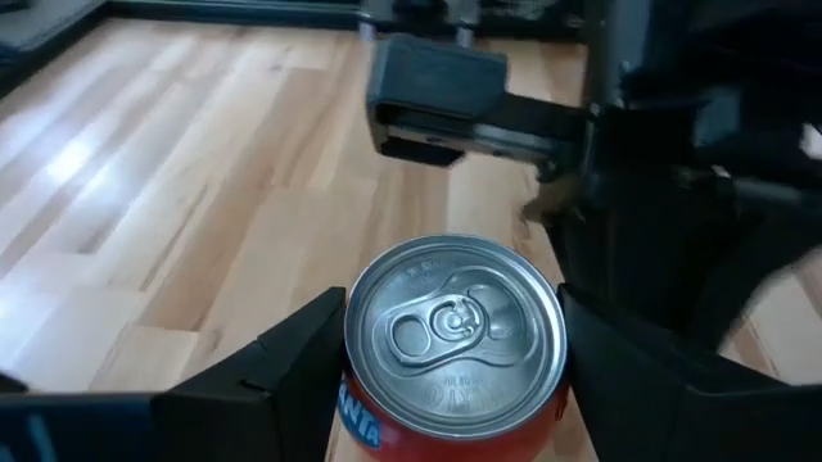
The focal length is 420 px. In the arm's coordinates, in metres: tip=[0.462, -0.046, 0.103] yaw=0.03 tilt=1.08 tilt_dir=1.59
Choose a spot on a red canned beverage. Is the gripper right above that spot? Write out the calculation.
Red canned beverage: pixel (455, 390)
Going straight down, the gripper lands at: (452, 307)
Error right in the image ≈ -0.001 m
Error up in the image ≈ -0.023 m
Image right, in the arm's axes = (cos(yaw), sin(yaw)) = (cos(0.03), sin(0.03)) = (1.000, 0.030)
Image up, in the arm's axes = (-sin(yaw), cos(yaw)) = (-0.030, 1.000)
Move = error right * image right + error up * image up = -0.001 * (1.000, 0.030) + (-0.023) * (-0.030, 1.000) = (0.000, -0.023) m
New position = tip + move = (0.462, -0.046) + (0.000, -0.023) = (0.462, -0.069) m
Length of the move = sqrt(0.000^2 + (-0.023)^2) = 0.023 m
Lined up (within 0.02 m)? 0.023 >= 0.02, so no
